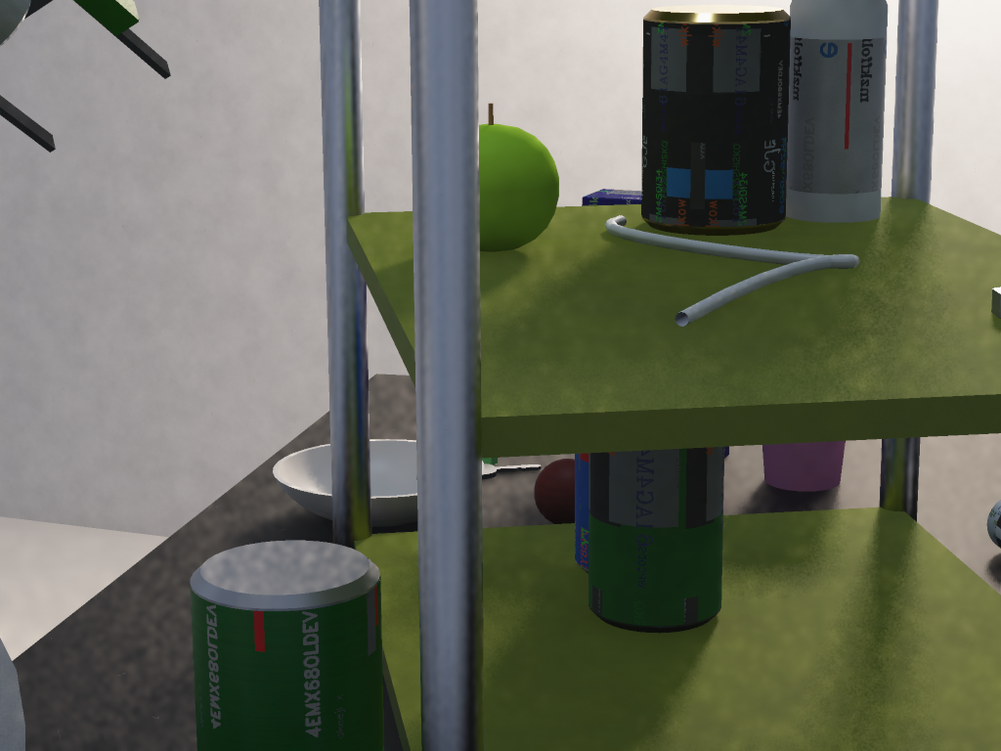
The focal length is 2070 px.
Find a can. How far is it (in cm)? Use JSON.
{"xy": [656, 538], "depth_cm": 98.8}
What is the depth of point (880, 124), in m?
1.07
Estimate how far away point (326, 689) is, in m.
0.79
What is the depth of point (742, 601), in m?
1.05
